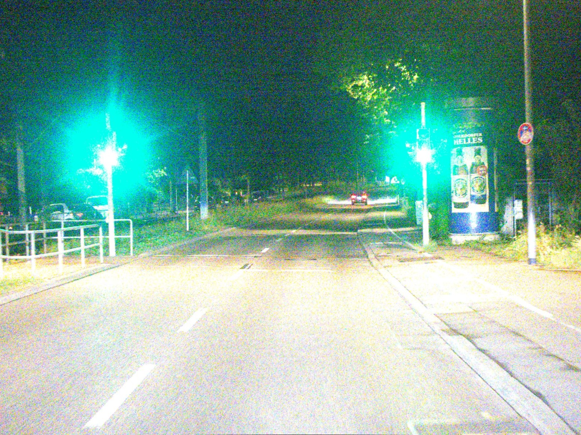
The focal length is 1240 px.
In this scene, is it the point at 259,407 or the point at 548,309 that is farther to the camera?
the point at 548,309

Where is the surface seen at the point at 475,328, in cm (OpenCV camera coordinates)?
(211, 126, 1419)

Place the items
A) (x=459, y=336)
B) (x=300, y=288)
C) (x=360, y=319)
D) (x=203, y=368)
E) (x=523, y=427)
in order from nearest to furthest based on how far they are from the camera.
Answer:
(x=523, y=427) < (x=203, y=368) < (x=459, y=336) < (x=360, y=319) < (x=300, y=288)

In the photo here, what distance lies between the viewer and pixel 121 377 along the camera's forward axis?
10774 mm

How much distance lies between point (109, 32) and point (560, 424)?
2295 inches

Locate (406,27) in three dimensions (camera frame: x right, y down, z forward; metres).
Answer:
(4.87, -7.98, 52.47)

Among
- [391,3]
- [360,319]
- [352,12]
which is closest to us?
[360,319]

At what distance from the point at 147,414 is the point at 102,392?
1.05 meters

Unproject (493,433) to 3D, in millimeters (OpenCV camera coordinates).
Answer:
(1341, 1422, 8223)

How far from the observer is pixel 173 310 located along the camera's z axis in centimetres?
1712

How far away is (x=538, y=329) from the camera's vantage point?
13.6m

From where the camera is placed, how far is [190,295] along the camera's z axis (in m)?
19.9

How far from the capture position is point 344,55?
54459 mm

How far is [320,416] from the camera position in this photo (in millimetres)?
8944

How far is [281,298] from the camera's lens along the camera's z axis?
63.2 feet

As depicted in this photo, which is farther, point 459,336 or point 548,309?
point 548,309

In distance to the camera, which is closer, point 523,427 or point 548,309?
point 523,427

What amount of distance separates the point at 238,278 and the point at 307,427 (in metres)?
15.2

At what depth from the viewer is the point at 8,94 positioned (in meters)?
66.7

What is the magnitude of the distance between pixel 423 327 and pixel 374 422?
21.3ft

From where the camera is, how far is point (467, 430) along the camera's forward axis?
8.51m

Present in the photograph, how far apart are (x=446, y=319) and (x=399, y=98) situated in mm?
40282

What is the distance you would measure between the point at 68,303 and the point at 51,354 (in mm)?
5912
